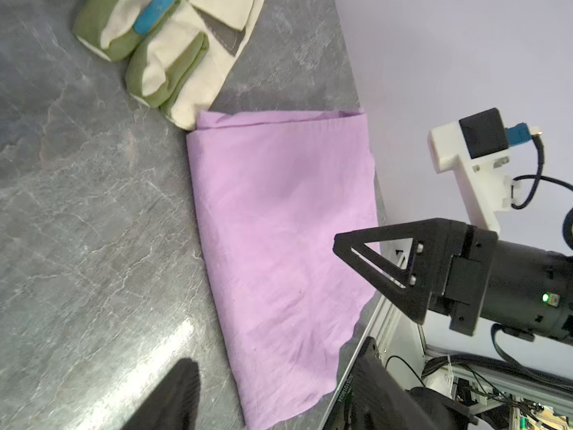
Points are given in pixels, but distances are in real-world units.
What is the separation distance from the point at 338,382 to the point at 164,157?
37.3 centimetres

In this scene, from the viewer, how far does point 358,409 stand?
88 millimetres

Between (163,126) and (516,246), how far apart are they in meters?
0.267

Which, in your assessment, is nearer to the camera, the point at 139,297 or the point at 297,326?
the point at 139,297

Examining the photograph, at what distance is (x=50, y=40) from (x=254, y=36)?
0.192 m

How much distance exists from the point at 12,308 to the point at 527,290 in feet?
1.004

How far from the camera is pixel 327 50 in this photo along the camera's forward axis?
1.340ft

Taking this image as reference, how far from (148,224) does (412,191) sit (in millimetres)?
467

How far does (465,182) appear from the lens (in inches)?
8.18

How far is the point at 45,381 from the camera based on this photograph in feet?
0.515

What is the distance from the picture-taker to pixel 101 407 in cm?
17.8

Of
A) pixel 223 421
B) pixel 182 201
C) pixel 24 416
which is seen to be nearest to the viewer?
pixel 24 416

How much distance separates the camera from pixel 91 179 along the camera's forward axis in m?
0.179

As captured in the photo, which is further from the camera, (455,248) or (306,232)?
(306,232)

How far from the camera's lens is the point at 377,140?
1.664ft

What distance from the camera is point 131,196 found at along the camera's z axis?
0.648ft

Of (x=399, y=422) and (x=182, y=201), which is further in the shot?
(x=182, y=201)

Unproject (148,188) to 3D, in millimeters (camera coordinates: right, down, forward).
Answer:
(-107, -19, 207)

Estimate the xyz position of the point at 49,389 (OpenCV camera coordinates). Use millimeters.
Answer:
(-144, 99, 158)

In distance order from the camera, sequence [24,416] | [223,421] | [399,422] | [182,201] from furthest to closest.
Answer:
1. [223,421]
2. [182,201]
3. [24,416]
4. [399,422]

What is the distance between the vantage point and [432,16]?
1.302ft

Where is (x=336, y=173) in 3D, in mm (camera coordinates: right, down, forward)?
(60, -47, 338)

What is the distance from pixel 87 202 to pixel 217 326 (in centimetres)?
14.4
